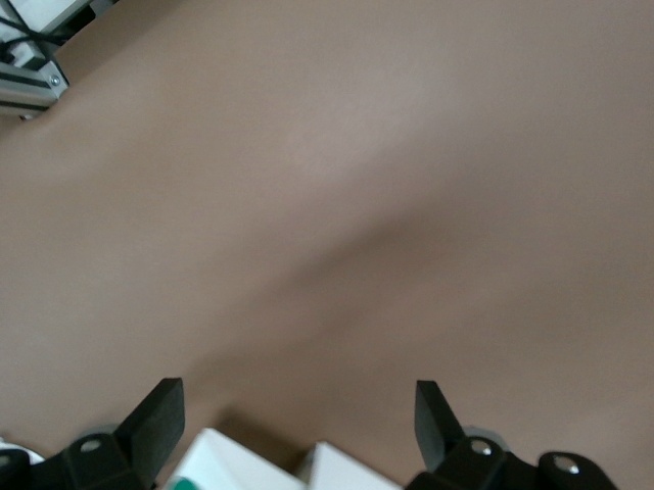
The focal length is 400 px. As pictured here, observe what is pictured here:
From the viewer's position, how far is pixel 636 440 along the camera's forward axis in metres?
0.52

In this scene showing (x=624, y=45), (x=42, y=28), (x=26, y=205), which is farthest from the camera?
(x=26, y=205)

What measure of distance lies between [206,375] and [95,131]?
13.81 inches

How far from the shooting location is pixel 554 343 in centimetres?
49.5

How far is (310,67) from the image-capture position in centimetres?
44.5

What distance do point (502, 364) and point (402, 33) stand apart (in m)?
0.42

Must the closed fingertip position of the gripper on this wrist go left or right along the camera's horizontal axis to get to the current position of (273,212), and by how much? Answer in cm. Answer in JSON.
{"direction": "left", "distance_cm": 5.9}

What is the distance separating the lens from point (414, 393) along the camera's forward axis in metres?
0.53

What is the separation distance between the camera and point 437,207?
0.47 meters

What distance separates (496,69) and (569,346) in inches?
13.67

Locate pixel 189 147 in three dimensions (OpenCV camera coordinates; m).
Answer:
(-0.170, -0.121, 0.479)

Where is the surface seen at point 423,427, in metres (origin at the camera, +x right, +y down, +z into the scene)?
(0.032, 0.062, 0.134)

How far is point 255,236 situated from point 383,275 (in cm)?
16.7

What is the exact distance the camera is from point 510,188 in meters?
0.46

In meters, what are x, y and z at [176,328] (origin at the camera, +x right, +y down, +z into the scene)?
(-0.210, 0.112, 0.540)

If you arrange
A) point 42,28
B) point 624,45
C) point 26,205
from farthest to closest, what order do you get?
point 26,205, point 42,28, point 624,45

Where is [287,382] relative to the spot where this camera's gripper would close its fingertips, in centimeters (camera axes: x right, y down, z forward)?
(-4.7, 12.7, 38.0)

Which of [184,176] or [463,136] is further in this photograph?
[184,176]

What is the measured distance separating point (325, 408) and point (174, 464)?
0.26 metres

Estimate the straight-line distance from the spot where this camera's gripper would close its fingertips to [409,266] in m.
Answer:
0.34

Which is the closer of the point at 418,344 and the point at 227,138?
the point at 227,138

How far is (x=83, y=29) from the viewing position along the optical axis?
0.46m

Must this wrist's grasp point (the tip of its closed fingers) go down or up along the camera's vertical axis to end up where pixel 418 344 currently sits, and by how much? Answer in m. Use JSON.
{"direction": "down", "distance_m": 0.067}

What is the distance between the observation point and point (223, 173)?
0.48 meters

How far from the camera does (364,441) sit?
0.56 metres

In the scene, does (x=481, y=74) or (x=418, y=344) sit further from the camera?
(x=418, y=344)

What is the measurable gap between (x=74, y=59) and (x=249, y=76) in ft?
0.70
